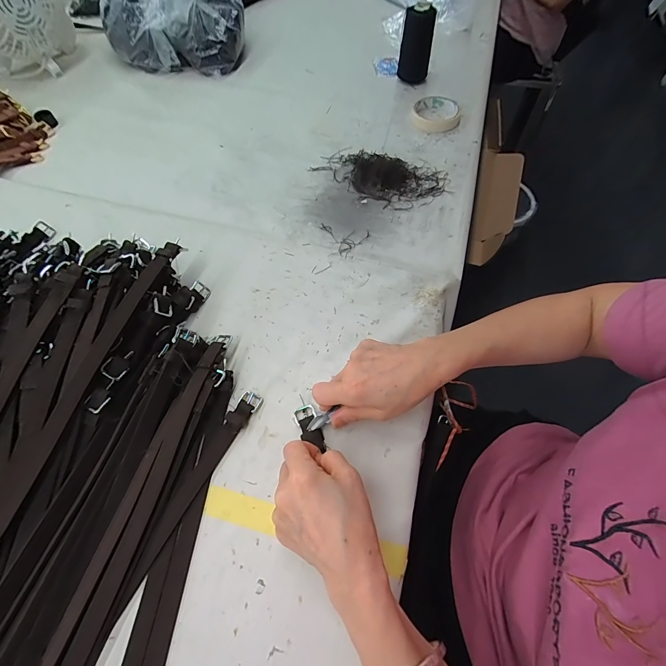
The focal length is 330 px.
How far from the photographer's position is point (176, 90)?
0.662 metres

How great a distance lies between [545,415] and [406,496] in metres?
0.284

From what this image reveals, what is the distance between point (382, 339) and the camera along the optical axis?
380mm

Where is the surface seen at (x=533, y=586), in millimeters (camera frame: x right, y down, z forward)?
(166, 210, 270)

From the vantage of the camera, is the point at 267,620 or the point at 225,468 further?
the point at 225,468

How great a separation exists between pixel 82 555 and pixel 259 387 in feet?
0.653

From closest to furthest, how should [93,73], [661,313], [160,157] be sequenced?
[661,313], [160,157], [93,73]

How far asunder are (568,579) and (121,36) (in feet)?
3.427

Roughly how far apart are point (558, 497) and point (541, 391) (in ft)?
0.726

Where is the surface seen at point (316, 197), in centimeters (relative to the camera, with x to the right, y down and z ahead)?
(-2.6, -21.0, 50.3)

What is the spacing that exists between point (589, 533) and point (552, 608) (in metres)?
0.059

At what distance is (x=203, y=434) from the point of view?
0.322 metres

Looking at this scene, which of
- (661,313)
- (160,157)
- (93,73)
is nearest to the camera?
(661,313)

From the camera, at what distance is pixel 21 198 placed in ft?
1.595

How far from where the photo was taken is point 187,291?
1.243ft

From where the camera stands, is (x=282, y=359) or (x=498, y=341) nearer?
(x=498, y=341)

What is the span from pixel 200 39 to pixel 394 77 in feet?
1.324

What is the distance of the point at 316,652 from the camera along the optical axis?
0.818 ft

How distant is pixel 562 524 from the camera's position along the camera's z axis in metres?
0.251

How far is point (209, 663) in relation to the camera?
0.814 ft

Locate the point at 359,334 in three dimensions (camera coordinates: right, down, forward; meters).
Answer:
(0.031, 0.001, 0.383)

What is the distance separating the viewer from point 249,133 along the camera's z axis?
23.30 inches

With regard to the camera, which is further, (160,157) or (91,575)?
(160,157)
